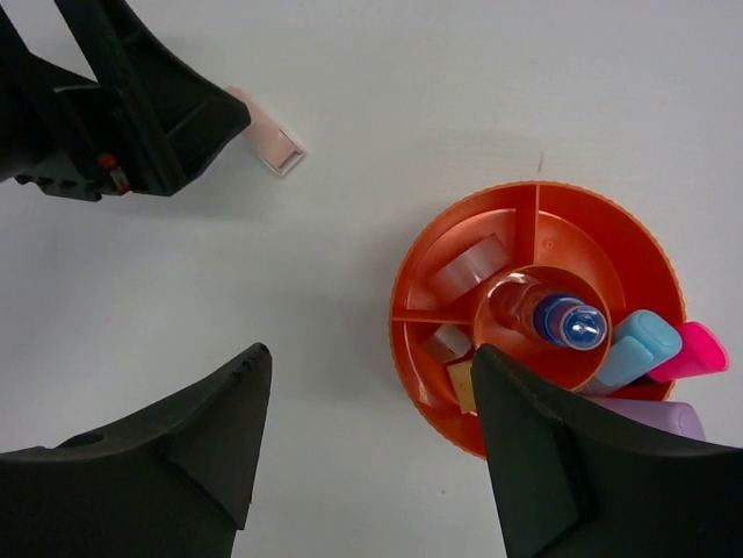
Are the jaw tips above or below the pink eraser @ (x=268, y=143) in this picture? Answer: Below
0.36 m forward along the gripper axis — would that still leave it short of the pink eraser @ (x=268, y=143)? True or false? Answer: False
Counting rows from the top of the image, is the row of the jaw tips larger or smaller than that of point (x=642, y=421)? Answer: Smaller
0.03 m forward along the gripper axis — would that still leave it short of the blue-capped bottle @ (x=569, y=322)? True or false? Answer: False
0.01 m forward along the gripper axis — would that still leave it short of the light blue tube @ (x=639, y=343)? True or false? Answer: True
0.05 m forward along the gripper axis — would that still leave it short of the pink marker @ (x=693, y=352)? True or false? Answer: False
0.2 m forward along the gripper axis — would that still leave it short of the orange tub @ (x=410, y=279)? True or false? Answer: False
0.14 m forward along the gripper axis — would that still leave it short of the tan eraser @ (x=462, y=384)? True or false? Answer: False
